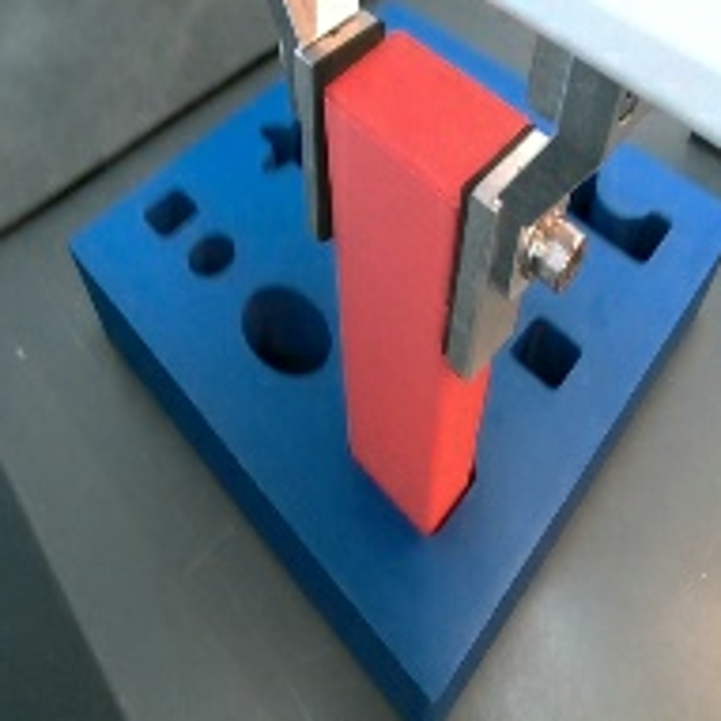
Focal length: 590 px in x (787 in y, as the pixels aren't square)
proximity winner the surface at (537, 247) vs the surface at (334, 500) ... The surface at (537, 247).
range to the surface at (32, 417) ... 29.5 cm.
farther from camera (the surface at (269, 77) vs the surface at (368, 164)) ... The surface at (269, 77).
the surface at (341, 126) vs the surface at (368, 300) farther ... The surface at (368, 300).
